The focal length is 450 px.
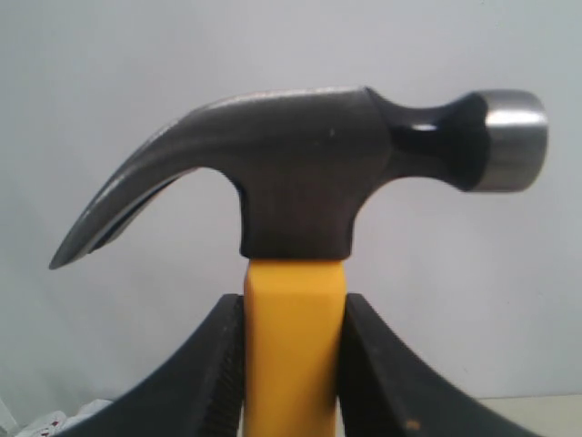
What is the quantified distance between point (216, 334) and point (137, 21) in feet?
1.603

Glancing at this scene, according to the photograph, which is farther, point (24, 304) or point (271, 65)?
point (24, 304)

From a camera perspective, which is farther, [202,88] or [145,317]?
[145,317]

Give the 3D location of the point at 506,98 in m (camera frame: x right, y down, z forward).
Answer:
(0.045, -0.021, 0.093)

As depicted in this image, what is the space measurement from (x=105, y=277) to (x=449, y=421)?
24.80 inches

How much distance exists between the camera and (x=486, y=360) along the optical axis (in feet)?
1.683

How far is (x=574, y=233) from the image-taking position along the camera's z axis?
1.416 feet

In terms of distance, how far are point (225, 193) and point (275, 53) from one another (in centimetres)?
16.7

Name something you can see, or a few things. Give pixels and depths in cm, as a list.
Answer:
- hammer (300,174): 9.5 cm

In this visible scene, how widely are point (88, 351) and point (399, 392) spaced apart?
0.717m

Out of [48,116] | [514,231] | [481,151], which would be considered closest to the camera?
[481,151]

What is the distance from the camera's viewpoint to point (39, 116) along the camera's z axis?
57.9 centimetres

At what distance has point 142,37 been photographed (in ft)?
1.646

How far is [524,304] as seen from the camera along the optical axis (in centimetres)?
47.7

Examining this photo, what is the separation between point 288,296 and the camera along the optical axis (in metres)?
0.101

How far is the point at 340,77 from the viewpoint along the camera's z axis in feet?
1.480

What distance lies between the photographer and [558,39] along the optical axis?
38.3cm

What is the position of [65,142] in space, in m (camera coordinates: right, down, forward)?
(-0.288, -0.074, 0.579)
